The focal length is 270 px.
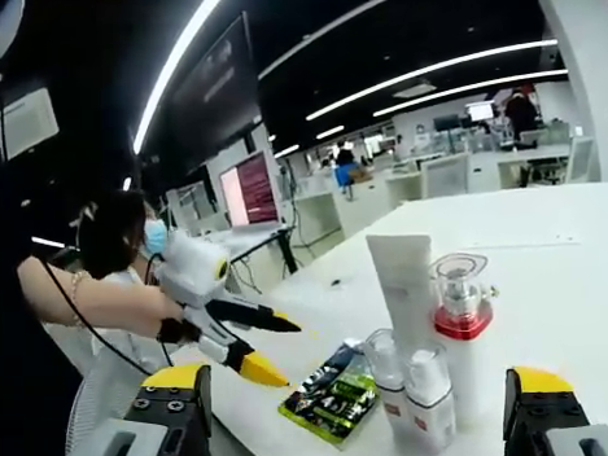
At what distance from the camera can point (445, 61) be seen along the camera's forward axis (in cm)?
375.6

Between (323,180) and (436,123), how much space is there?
3121 mm

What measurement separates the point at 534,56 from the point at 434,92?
242.1 centimetres

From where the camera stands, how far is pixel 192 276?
0.28m

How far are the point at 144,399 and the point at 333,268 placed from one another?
0.67 meters

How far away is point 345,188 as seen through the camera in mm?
3164

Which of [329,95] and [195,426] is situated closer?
[195,426]

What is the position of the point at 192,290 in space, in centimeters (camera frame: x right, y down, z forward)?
(-12.1, 6.4, 27.1)

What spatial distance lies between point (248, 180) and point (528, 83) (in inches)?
242.15

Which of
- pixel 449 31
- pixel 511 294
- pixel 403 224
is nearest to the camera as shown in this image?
pixel 511 294

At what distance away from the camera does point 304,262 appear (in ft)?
11.37

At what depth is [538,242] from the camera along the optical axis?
423mm

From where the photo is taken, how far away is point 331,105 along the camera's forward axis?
5220mm

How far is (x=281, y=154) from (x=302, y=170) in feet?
1.88

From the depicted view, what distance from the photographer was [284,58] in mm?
3243

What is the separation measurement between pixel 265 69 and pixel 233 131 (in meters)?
3.36

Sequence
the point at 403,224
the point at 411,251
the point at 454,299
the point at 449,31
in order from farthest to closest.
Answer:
the point at 449,31 → the point at 403,224 → the point at 411,251 → the point at 454,299

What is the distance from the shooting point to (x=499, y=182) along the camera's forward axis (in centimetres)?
194.6

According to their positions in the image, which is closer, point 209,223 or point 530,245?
point 530,245

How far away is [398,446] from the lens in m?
0.18

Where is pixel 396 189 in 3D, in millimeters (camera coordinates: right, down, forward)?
(963, -413, 2756)

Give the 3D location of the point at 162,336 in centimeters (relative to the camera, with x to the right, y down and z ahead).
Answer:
(-18.0, 12.7, 28.7)

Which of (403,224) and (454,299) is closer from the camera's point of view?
(454,299)
